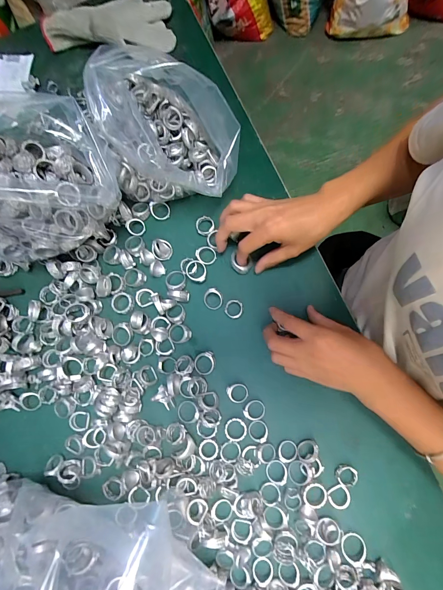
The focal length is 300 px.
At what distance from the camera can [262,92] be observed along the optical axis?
1.350 metres

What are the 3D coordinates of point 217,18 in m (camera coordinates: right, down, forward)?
(-0.005, -1.189, 1.378)

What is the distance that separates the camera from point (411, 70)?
128.7cm

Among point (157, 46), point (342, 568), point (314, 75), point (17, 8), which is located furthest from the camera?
point (314, 75)

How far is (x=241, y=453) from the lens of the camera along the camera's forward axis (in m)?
0.328

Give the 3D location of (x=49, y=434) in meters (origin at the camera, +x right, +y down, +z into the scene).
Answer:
(-0.206, 0.171, 0.369)

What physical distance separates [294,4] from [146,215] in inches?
60.77

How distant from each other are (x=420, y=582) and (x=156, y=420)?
335 mm

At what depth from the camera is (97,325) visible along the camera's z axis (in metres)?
0.380

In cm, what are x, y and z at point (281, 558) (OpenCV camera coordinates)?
(6.5, 28.3, 29.6)

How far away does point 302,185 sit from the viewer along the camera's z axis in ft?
4.176

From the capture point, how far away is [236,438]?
1.106ft

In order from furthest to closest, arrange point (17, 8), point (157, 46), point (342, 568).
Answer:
point (17, 8) > point (157, 46) > point (342, 568)

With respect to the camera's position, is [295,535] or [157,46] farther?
[157,46]

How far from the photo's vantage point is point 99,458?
1.150 ft

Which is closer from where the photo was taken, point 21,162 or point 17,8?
point 21,162

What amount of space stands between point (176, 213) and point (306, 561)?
43.7 centimetres

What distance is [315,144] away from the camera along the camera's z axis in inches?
51.19

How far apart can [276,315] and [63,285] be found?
0.915 feet

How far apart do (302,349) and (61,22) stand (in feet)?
1.899

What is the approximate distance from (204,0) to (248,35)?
243 millimetres

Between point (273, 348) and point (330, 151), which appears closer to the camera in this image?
point (273, 348)

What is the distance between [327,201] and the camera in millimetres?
328
